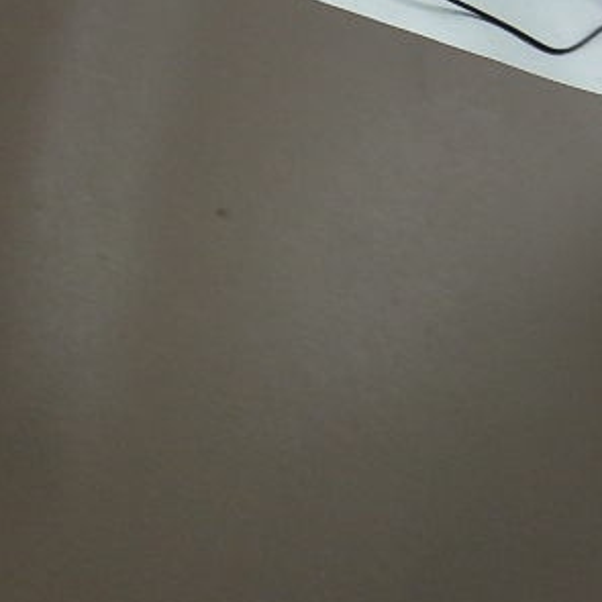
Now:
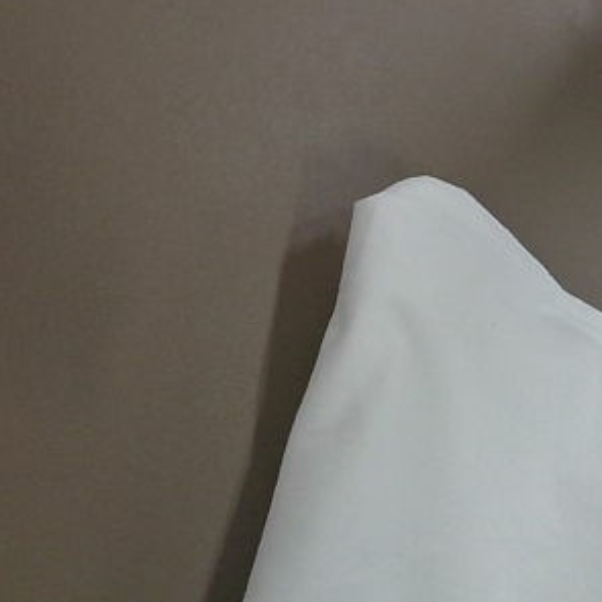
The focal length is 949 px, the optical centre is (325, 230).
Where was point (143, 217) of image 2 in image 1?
[380, 495]
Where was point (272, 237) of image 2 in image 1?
[486, 481]
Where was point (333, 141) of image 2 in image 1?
[511, 376]
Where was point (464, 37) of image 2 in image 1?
[590, 244]
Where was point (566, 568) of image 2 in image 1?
out of view
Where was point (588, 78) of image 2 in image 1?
out of view
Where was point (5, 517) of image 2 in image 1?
out of view
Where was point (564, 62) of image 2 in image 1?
out of view
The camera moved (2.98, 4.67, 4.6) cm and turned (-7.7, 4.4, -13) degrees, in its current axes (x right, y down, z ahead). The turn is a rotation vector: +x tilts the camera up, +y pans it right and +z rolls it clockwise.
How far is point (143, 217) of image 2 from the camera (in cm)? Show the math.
Match in image 1: (380, 495)
Lens distortion: small
Corrected for the turn = (380, 495) rotated by (7.7, -4.4, 13) degrees = (262, 360)
Shift in y = 360 - 217 = 143 px
Pixels from centre = 360 - 230 = 130 px
Depth = (focal length * move down - pixels from centre * move ahead) / shift = (949 * 4.67 - 130 * 4.6) / 143 = (4431.83 - 598) / 143 = 3833.83 / 143 = 26.8 cm
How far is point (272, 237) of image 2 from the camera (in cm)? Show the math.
Match in image 1: (486, 481)
Lens distortion: small
Corrected for the turn = (486, 481) rotated by (7.7, -4.4, 13) degrees = (365, 368)
Shift in y = 368 - 237 = 131 px
Pixels from centre = 368 - 230 = 138 px
Depth = (focal length * move down - pixels from centre * move ahead) / shift = (949 * 4.67 - 138 * 4.6) / 131 = (4431.83 - 634.8) / 131 = 3797.03 / 131 = 29.0 cm
